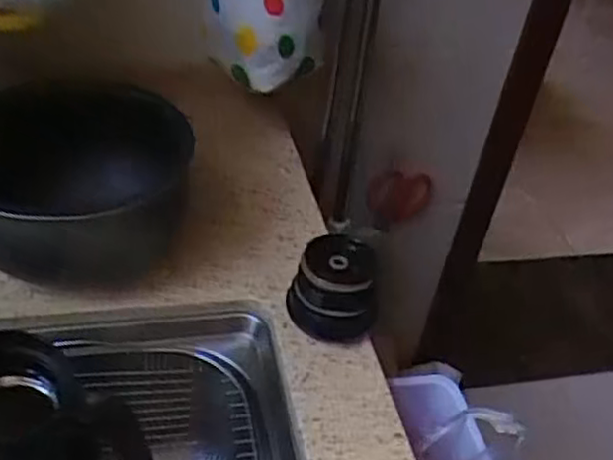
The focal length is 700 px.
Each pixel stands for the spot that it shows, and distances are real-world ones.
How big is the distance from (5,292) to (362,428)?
0.35m

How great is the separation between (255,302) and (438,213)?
0.65 meters

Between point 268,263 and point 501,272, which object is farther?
point 501,272

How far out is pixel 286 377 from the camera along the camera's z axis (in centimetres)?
62.2

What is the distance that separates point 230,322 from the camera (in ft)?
2.21

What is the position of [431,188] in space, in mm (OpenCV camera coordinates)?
(209, -70, 1168)

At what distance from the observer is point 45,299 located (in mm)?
643

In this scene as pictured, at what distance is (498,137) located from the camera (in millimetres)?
1063

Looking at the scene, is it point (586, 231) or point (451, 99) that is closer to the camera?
point (451, 99)

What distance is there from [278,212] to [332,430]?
11.14 inches

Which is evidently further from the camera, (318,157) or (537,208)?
(537,208)

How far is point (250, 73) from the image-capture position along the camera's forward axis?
2.660 ft

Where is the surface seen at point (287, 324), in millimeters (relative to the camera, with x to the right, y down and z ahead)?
(-18, 88, 647)

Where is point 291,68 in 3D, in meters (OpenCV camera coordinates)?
(-0.017, -0.181, 0.782)

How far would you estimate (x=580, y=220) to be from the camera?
1820 millimetres

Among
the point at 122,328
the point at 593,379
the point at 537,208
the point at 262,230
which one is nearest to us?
the point at 122,328

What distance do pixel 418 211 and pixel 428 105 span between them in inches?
7.68

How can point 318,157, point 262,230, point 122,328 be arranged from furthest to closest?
point 318,157 → point 262,230 → point 122,328

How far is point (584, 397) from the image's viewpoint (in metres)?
1.56

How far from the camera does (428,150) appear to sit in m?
1.31

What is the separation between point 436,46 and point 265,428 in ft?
1.78

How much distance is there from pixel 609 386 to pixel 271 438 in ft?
3.92

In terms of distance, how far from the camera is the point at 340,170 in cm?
106.3
